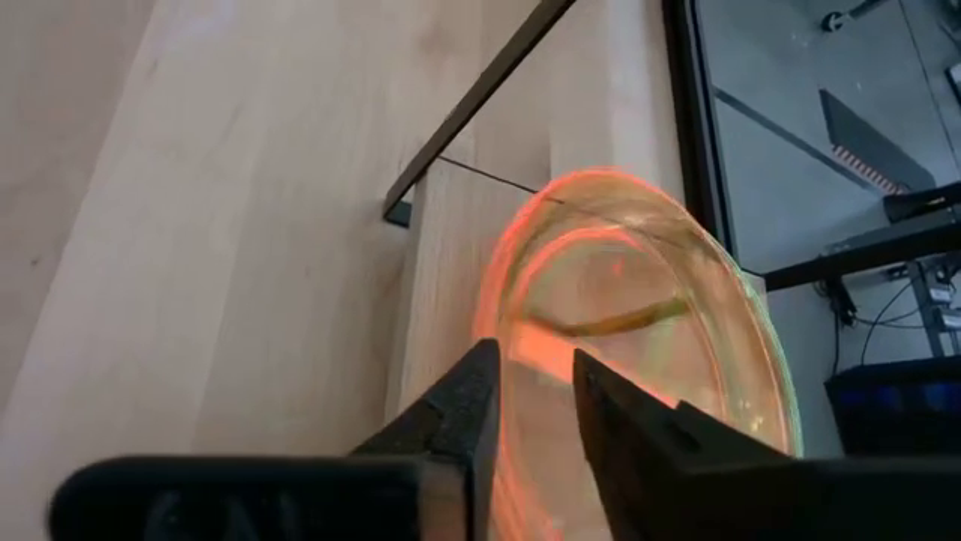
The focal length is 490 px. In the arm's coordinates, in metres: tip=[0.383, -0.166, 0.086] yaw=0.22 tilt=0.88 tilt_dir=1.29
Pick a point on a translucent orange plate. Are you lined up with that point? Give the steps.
Translucent orange plate: pixel (638, 307)
Going straight down, the gripper lands at: (383, 404)
Error right in the image ≈ 0.083 m
Error up in the image ≈ 0.037 m
Image right, in the arm's axes = (cos(yaw), sin(yaw)) = (cos(0.22), sin(0.22)) = (0.976, 0.218)
Image up, in the arm's axes = (-sin(yaw), cos(yaw)) = (-0.218, 0.976)
Move = error right × image right + error up × image up = 0.083 × (0.976, 0.218) + 0.037 × (-0.218, 0.976) = (0.073, 0.054) m
Goal = tip + move = (0.383, -0.166) + (0.073, 0.054) = (0.456, -0.112) m
Length of the move = √(0.073² + 0.054²) = 0.091 m
Lined up (within 0.02 m)? 0.091 ≥ 0.02, so no
